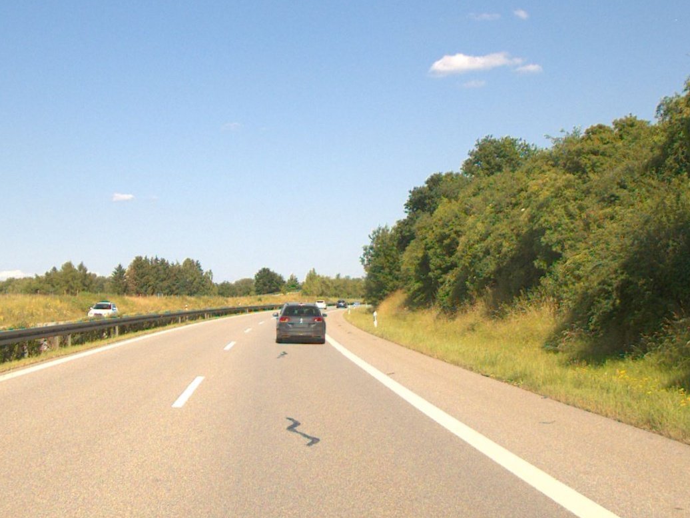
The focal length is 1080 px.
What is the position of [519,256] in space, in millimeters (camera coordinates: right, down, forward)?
(6861, -78, 43036)

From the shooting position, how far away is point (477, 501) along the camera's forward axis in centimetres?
851

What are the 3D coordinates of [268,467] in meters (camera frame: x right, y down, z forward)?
(-0.71, 1.84, 9.92)

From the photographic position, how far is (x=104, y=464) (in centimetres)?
985

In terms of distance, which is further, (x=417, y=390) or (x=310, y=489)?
(x=417, y=390)

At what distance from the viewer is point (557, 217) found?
128 ft

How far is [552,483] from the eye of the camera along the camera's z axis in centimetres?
938

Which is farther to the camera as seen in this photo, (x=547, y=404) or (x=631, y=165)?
(x=631, y=165)

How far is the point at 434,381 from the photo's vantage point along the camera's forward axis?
68.3 ft

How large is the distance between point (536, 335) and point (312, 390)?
1941 centimetres

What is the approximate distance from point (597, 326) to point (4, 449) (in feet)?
75.3

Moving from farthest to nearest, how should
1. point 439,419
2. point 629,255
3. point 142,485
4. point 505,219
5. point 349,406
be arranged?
point 505,219, point 629,255, point 349,406, point 439,419, point 142,485

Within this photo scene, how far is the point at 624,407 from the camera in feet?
49.8

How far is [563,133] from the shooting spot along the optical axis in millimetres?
47133

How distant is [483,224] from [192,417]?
38886 millimetres

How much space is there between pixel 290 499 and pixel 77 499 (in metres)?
1.66

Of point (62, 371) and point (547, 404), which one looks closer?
point (547, 404)

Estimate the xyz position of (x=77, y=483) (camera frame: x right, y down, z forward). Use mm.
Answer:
(-2228, 1776, 8795)

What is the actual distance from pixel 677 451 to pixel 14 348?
18348mm

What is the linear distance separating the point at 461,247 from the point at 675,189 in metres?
21.3

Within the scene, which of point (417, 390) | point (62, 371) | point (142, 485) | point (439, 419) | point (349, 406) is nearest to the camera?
point (142, 485)

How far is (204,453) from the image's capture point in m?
10.7

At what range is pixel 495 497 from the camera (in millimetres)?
8711
